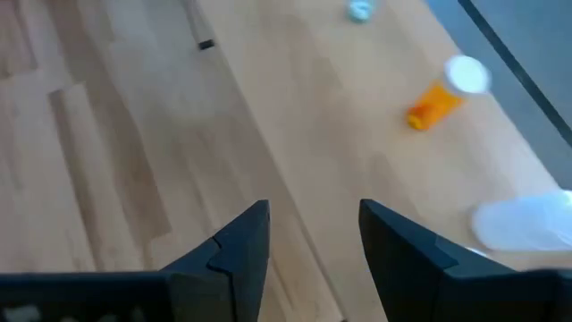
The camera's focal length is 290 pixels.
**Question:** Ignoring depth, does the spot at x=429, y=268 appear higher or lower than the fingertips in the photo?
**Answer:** Lower

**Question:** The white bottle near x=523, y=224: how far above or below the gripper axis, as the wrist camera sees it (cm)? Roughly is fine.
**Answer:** Down: 4cm

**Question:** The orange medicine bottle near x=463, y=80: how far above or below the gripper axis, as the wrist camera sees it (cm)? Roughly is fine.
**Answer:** Up: 4cm

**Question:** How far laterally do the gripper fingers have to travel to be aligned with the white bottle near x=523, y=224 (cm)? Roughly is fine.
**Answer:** Right: 13cm

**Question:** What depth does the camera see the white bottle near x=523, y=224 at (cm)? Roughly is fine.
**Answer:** About 17cm

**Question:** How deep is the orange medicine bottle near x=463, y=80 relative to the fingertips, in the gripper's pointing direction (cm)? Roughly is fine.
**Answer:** About 8cm

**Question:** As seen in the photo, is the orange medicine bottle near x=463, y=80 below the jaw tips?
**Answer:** No

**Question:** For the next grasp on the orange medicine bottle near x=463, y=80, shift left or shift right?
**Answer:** Right

